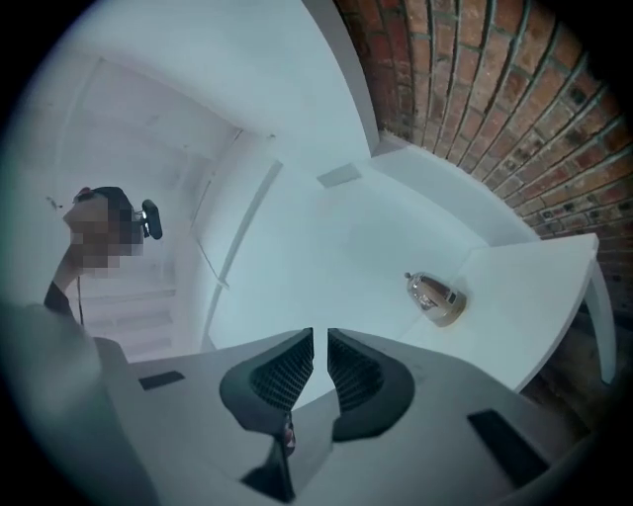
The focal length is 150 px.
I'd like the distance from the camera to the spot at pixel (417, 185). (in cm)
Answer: About 52.0 cm.
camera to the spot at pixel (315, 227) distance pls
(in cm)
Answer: I'd estimate 92.1 cm.
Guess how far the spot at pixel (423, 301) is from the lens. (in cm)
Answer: Around 45.0 cm.
